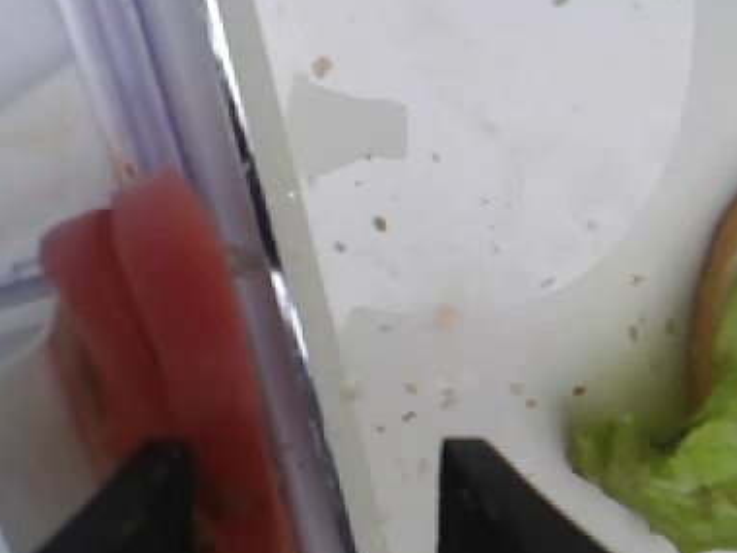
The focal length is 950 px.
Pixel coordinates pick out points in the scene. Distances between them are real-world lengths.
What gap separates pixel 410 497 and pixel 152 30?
0.114 m

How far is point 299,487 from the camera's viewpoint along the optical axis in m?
0.205

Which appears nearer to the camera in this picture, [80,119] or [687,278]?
[80,119]

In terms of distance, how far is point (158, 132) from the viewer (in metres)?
0.175

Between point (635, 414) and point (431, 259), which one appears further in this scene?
point (635, 414)

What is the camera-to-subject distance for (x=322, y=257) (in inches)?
7.43

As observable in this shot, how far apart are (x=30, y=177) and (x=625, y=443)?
0.413 feet

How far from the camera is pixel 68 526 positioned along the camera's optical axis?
0.302 ft

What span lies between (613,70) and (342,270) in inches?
2.56

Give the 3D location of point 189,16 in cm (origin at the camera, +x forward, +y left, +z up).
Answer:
(16.9, 3.2, 4.6)

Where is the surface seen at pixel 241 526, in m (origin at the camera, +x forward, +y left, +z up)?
(0.126, 0.017, -0.034)

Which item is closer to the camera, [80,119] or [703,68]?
[80,119]

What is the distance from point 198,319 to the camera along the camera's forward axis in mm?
121

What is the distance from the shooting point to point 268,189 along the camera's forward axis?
181mm

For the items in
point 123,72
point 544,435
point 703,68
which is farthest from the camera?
point 544,435

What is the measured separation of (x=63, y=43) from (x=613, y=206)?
0.112m

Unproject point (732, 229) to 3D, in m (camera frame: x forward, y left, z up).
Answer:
(0.198, -0.073, 0.009)

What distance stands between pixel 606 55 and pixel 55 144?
0.346 ft

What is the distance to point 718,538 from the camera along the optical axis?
0.657 ft

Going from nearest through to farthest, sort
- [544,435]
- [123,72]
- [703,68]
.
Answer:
1. [123,72]
2. [703,68]
3. [544,435]

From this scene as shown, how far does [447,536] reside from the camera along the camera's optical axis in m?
0.113

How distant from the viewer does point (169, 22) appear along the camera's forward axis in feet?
0.553
